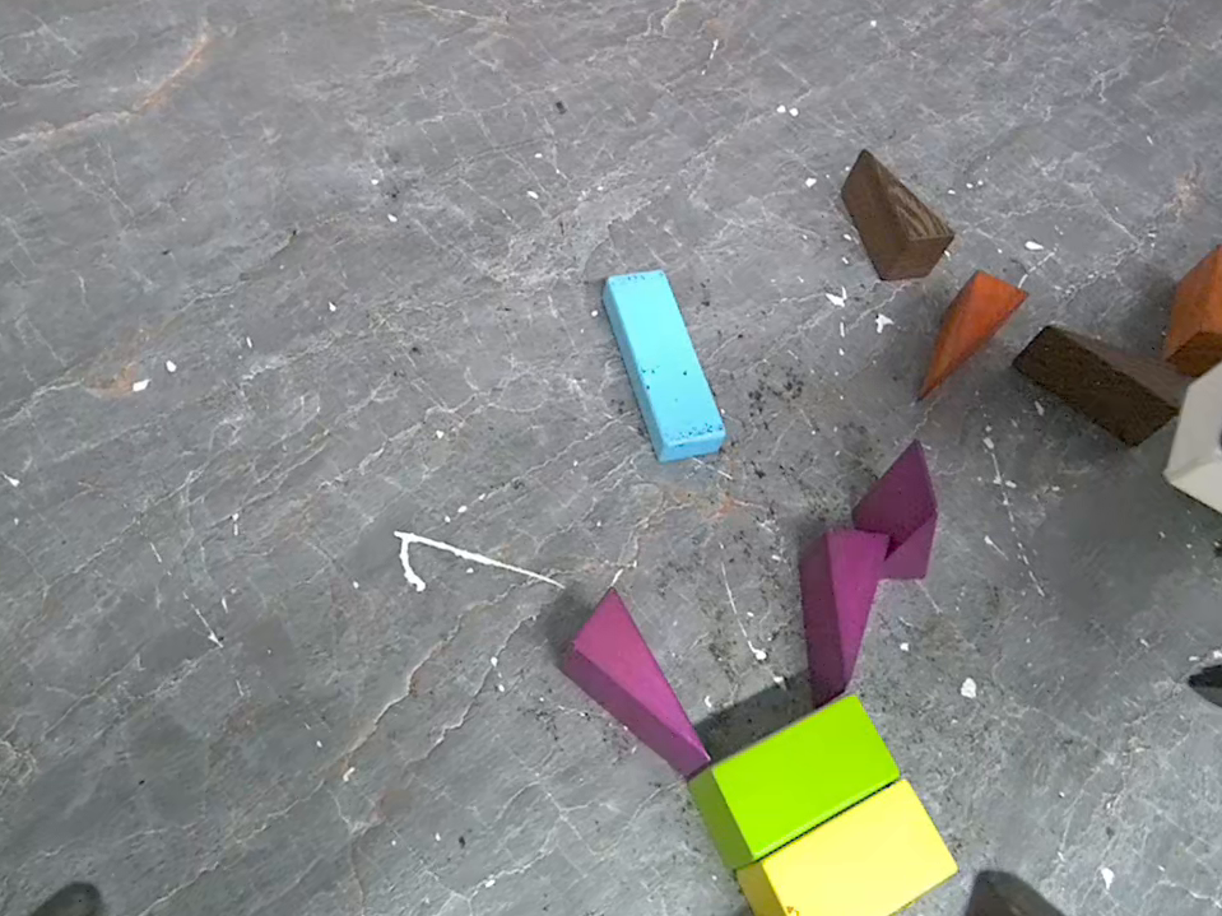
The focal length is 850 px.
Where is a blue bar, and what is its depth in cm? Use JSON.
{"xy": [679, 410], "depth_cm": 36.2}
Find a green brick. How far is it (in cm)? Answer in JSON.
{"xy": [807, 771], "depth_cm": 28.2}
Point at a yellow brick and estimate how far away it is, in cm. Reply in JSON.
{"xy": [865, 861], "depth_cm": 27.0}
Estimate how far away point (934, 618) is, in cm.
34.5
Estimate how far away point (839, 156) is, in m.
0.471
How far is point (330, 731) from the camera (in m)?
0.300
